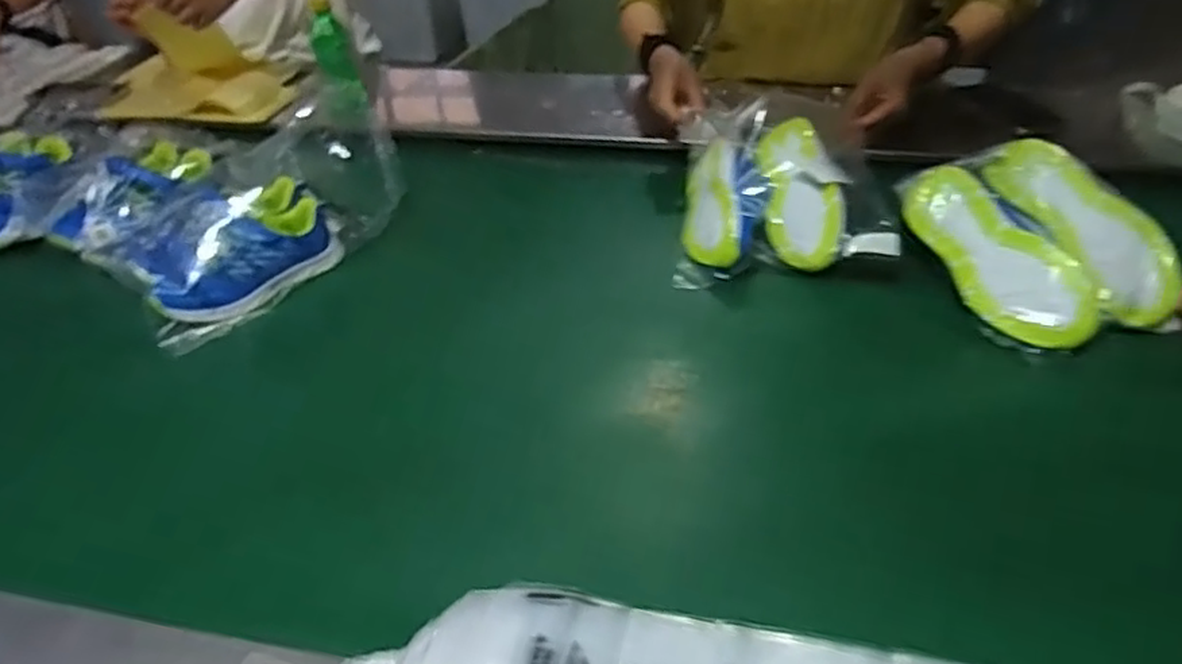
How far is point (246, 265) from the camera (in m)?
0.802
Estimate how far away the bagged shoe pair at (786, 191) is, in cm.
88.4
